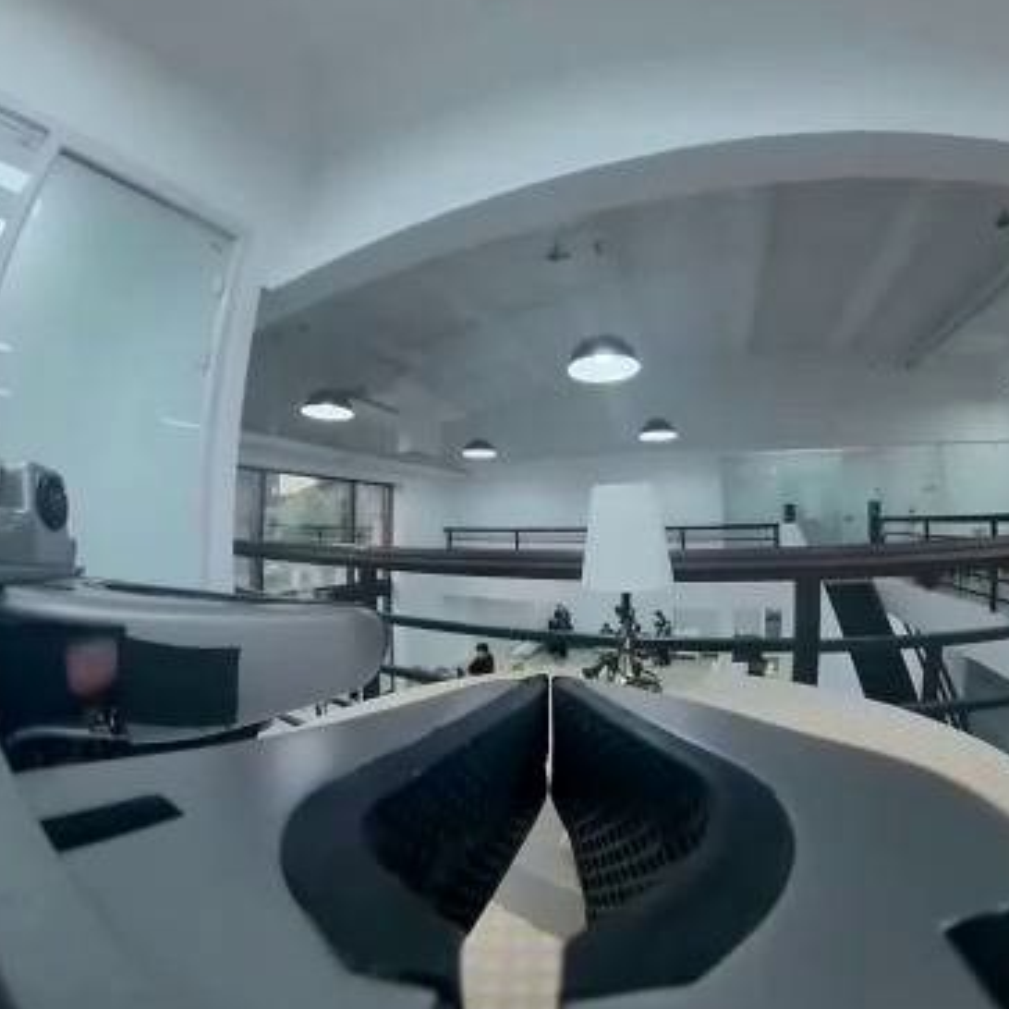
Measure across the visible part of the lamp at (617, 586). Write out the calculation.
Actual size ≈ 13.2 cm
Opposite edges: (586, 586), (669, 586)
Apparent size = 669 − 586 = 83 px
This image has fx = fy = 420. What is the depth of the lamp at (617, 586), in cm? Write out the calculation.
Depth = focal length × actual size ÷ apparent size = 420 × 13.2 ÷ 83 = 66.8 cm
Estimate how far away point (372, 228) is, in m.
1.400
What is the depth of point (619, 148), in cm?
107.1
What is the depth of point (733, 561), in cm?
92.9
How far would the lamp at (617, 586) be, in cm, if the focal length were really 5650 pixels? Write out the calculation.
Depth = focal length × actual size ÷ apparent size = 5650 × 13.2 ÷ 83 = 898.6 cm
